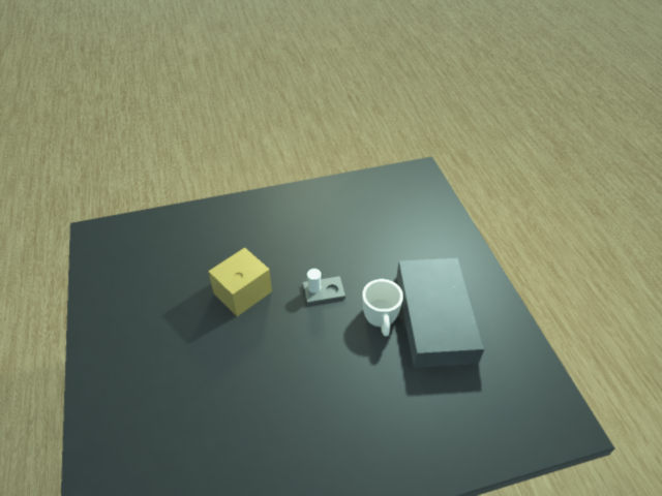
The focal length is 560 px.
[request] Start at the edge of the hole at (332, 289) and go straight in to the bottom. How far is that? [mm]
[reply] 7
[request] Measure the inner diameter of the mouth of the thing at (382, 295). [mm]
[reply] 65
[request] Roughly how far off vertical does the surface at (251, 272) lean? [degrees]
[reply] 89
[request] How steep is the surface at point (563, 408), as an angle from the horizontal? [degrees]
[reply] 0
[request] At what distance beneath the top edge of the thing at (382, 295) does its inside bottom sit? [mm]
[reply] 52
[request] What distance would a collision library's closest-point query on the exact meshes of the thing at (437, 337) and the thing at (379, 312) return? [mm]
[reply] 8
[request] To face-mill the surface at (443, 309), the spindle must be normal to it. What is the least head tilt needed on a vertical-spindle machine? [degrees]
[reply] 0
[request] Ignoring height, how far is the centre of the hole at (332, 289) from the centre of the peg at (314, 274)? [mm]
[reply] 34
